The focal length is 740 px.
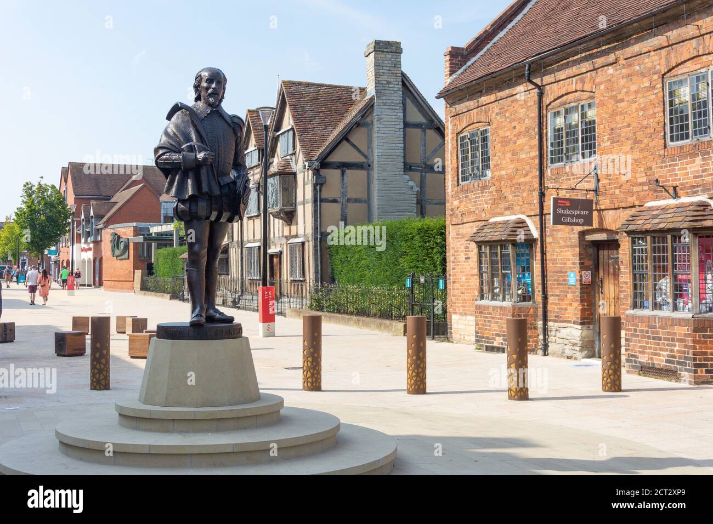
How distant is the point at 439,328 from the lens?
20.7 m

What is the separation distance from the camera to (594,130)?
15.0 metres

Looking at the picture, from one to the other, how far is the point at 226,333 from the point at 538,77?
11.6 m

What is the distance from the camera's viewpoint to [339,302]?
25.0m

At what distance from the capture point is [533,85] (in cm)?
1650

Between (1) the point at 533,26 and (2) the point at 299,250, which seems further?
(2) the point at 299,250

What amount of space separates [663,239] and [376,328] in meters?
10.3

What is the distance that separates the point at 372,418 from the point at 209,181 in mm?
3516

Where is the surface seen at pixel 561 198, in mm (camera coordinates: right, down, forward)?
(3923, -1210, 14156)

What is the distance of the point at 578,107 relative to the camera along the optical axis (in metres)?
15.5

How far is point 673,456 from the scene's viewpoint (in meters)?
7.05

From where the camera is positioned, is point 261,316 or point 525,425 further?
point 261,316

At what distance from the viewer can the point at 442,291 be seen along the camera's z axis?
68.0 ft

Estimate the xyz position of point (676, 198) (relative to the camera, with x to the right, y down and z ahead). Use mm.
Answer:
(5552, -1099, 12859)

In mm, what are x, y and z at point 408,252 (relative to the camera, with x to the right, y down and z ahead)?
(1580, -293, 22594)

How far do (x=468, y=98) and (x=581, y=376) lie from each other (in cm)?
847

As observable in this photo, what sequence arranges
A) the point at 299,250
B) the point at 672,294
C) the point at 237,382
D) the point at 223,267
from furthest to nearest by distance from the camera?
the point at 223,267 → the point at 299,250 → the point at 672,294 → the point at 237,382

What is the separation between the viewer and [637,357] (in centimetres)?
1332

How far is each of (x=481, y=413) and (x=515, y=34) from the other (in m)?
12.8

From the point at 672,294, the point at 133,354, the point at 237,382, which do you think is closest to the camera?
the point at 237,382

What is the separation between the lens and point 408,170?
30.3 meters

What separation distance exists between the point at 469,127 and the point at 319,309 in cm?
963
